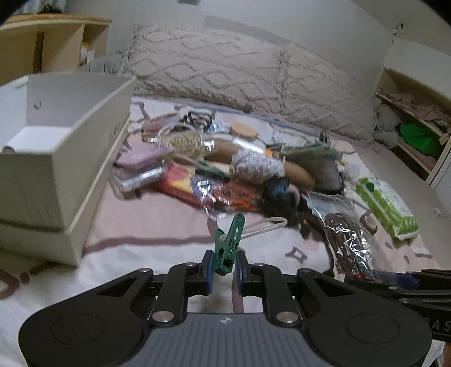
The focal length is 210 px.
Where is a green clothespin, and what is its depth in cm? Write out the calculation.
Position in the image: (226, 247)
Endpoints: (217, 273), (231, 223)
Apparent span = √((231 - 217)² + (273 - 223)²) = 52 px
Physical span ≈ 4.1 cm
Depth = focal length × physical span / apparent span = 210 × 4.1 / 52 = 16.6 cm
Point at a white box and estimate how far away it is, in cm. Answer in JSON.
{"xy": [61, 122], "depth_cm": 31.1}
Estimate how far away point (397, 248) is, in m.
0.313
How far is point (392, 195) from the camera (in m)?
0.379
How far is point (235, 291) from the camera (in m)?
0.190
